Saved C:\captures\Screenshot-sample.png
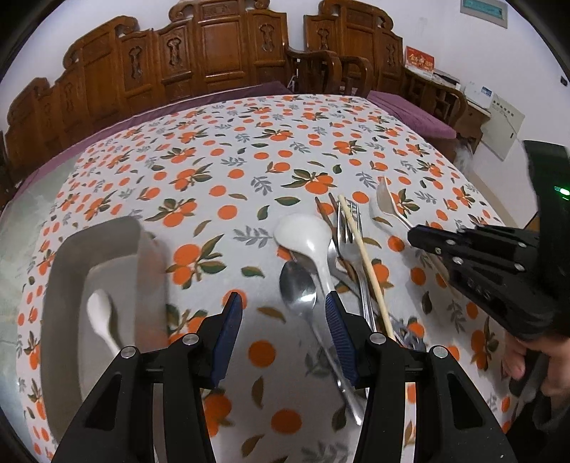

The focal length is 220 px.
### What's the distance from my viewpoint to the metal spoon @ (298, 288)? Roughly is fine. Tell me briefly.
18 centimeters.

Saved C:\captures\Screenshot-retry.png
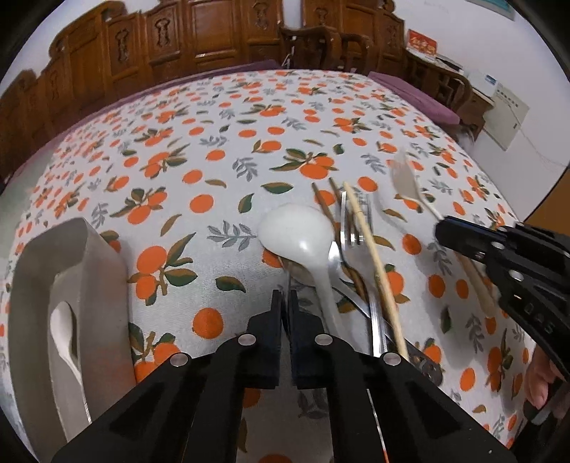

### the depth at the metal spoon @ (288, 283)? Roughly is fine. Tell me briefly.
Looks like 14 centimeters.

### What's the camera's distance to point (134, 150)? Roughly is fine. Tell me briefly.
That's 23 centimeters.

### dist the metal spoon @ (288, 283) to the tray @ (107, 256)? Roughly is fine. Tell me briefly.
I get 13 centimeters.

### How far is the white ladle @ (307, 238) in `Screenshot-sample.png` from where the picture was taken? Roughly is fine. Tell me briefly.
Roughly 19 centimeters.

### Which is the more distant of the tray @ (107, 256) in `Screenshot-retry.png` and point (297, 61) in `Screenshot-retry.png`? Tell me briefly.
That's point (297, 61) in `Screenshot-retry.png`.

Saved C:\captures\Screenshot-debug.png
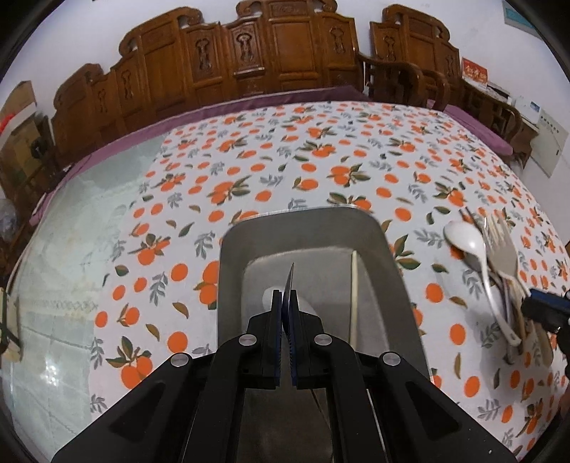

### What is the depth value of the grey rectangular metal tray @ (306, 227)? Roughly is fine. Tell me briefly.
Close to 19 centimeters.

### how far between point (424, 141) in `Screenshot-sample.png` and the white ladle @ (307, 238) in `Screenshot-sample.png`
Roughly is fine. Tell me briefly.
Straight line: 43 centimeters.

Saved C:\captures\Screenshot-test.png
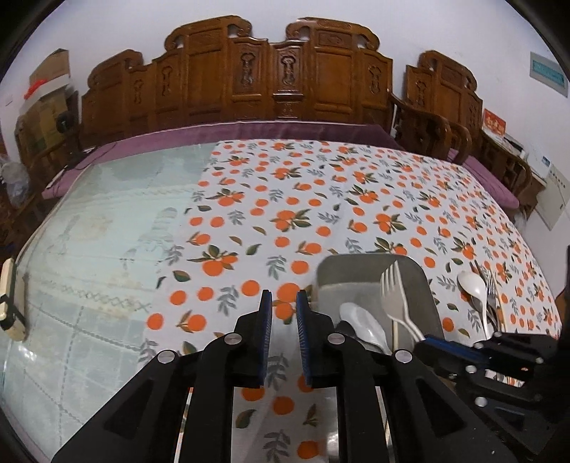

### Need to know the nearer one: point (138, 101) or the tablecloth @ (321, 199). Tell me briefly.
The tablecloth @ (321, 199), it seems.

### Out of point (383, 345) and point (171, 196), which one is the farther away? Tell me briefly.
That's point (171, 196).

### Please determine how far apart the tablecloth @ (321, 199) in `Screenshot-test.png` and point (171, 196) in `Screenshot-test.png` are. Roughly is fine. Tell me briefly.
I get 28 centimeters.

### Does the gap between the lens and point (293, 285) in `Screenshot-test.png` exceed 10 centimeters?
yes

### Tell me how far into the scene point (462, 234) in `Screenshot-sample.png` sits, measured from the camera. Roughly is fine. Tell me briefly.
The depth is 14 centimeters.

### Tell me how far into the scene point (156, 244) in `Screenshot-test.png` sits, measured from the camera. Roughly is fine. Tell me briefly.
Around 29 centimeters.

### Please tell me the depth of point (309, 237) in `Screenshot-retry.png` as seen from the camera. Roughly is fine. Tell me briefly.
Roughly 15 centimeters.

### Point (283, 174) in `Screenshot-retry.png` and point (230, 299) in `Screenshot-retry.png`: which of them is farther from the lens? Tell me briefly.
Point (283, 174) in `Screenshot-retry.png`, by depth.

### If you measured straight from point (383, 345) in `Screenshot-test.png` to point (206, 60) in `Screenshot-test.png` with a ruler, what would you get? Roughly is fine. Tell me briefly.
I'd say 139 centimeters.

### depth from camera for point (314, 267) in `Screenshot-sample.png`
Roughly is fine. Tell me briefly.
Estimated at 19 centimeters.

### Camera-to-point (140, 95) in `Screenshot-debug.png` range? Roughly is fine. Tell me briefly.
82 centimeters, roughly.

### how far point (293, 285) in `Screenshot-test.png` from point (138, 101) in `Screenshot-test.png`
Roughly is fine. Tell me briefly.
Around 146 centimeters.

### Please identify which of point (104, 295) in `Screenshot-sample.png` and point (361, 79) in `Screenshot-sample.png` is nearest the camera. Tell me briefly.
Point (104, 295) in `Screenshot-sample.png` is closer to the camera.

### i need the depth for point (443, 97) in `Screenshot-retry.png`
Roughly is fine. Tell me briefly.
Around 76 centimeters.

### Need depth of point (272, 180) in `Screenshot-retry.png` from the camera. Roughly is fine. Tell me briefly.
That's 20 centimeters.

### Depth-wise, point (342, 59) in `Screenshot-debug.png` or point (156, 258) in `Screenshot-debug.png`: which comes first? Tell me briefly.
It's point (156, 258) in `Screenshot-debug.png`.

